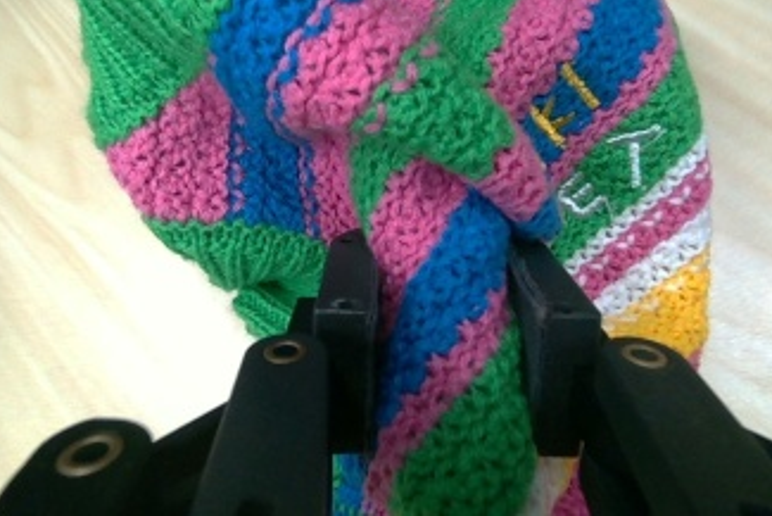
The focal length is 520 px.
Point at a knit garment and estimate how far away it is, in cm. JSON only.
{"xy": [433, 93], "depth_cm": 7.1}
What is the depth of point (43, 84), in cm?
20.9
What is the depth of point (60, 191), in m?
0.195
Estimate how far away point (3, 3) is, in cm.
22.4
